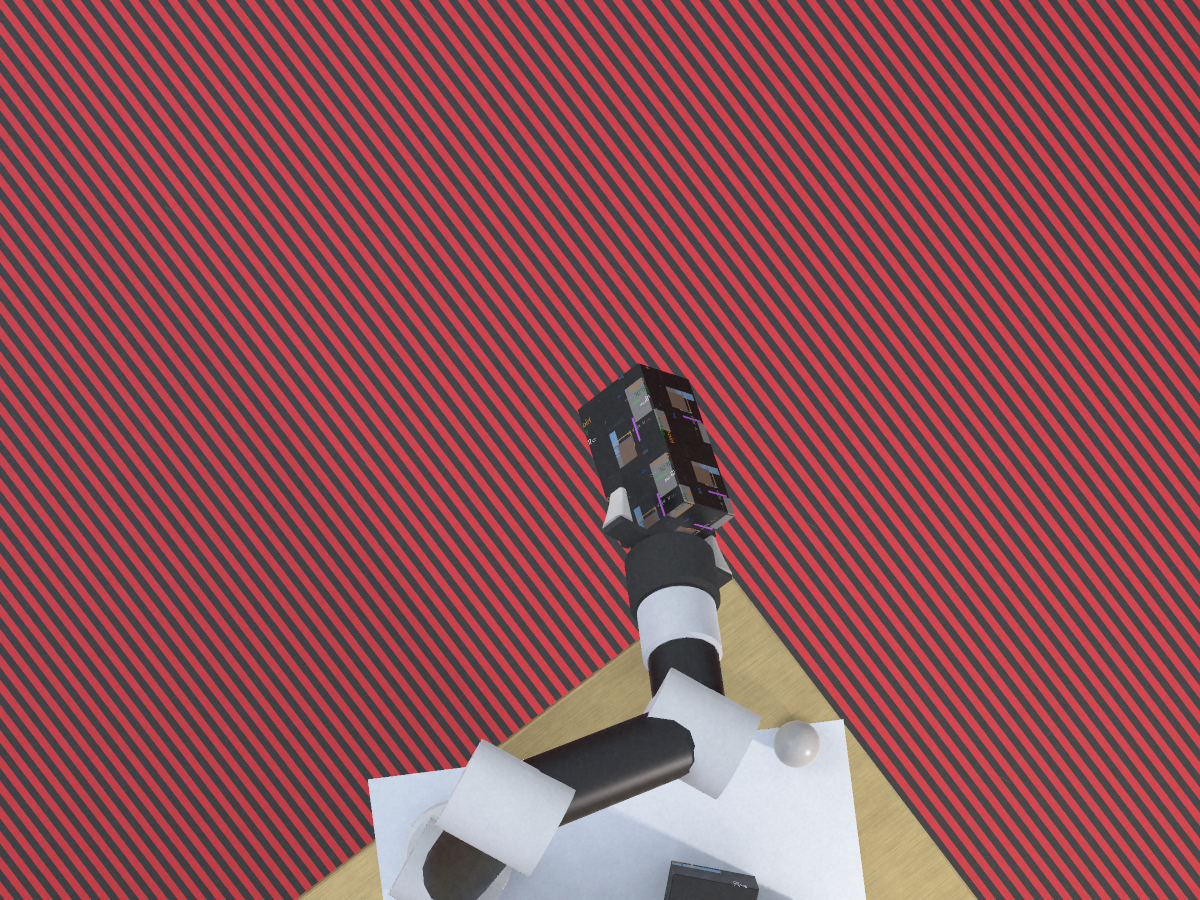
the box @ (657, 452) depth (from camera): 9.0 ft.
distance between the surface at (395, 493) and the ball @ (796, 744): 3.0 ft.
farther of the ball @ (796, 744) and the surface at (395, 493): The surface at (395, 493).
